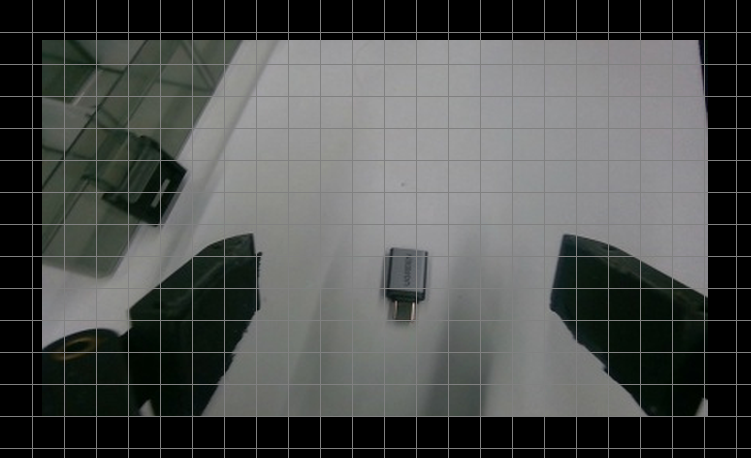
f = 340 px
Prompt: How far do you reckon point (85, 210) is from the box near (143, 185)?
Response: They're about 1.9 cm apart.

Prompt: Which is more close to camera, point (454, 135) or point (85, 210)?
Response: Point (85, 210), by the look of it.

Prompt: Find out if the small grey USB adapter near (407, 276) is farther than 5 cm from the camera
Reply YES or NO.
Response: YES

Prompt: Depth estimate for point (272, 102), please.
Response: Roughly 16.4 cm.

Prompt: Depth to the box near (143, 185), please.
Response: I'd say 12.3 cm.

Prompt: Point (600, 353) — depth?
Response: About 7.7 cm.

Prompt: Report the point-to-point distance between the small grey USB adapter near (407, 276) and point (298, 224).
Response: It comes to 5.0 cm.

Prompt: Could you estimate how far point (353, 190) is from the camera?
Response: 14.8 cm or so.

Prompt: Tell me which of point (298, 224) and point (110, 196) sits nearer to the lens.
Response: Going with point (110, 196).

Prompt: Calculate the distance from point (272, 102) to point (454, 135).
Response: It comes to 8.8 cm.

